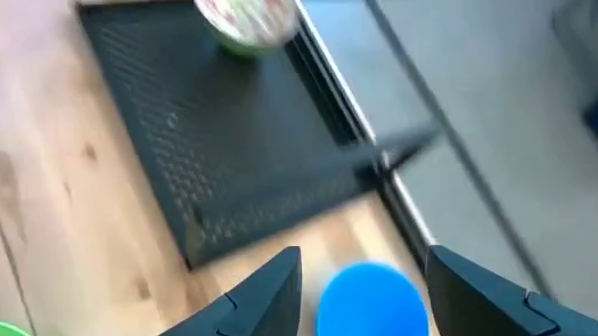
<question>In the gripper's frame of reference, is the spot at (x=371, y=325) up or down from the jaws' axis, and how much? Use centimeters. Round it. Answer in JSON. Use signs: + is up.</question>
<answer>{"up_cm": -20}</answer>
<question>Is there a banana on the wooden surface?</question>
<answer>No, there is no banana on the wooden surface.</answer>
<question>After a 38 centimetres push forward along its pointing axis, is the end effector still shy of the spot at (x=371, y=325)? Answer in JSON.</question>
<answer>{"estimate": false}</answer>
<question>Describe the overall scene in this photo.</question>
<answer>A blurry view from a gripper looks down on a light wooden surface, with a bright blue rounded object between the dark fingers. A black tray-like item lies beyond it, with a round pale and green object near its far end. A grey area fills the right side, and bits of bright green show at the lower left.</answer>
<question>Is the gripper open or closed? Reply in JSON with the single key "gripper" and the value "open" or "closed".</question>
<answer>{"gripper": "open"}</answer>
